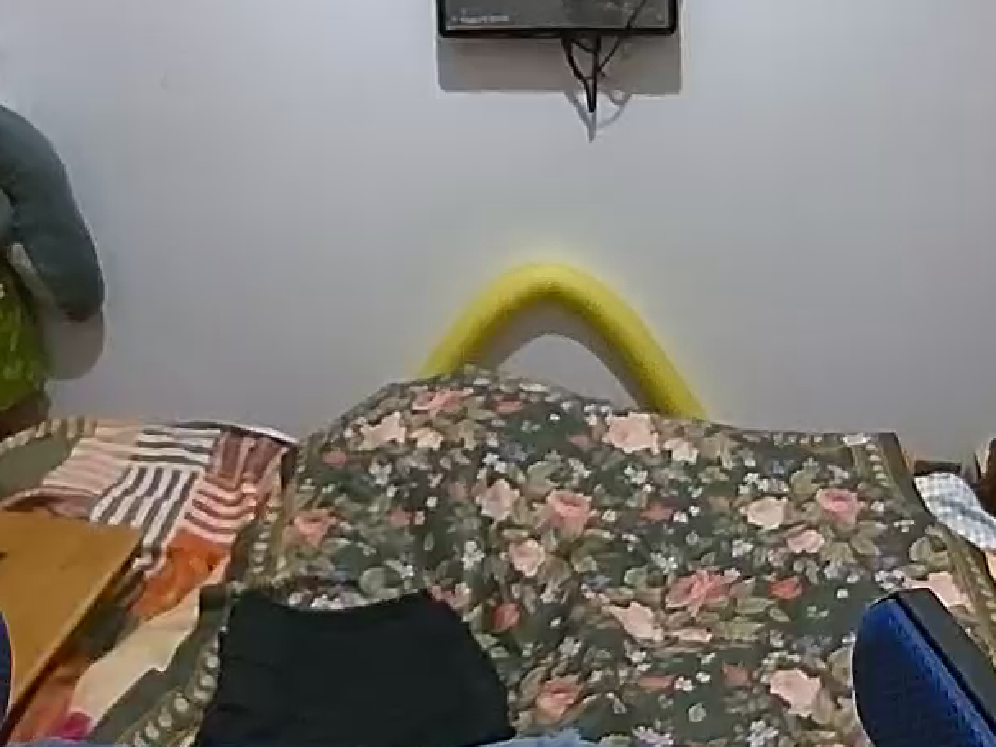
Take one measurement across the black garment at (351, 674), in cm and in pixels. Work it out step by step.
Real size ≈ 21.7 cm
Opposite edges: (220, 674), (494, 674)
Size in pixels = 494 - 220 = 274 px
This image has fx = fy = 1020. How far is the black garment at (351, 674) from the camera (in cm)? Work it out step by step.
Distance from the camera = focal length × real size / size in pixels = 1020 × 21.7 / 274 = 80.8 cm
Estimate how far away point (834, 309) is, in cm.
174.5
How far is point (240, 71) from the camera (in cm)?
180.2
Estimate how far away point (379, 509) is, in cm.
99.1
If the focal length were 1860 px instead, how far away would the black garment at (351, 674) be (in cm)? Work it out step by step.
Distance from the camera = focal length × real size / size in pixels = 1860 × 21.7 / 274 = 147.3 cm
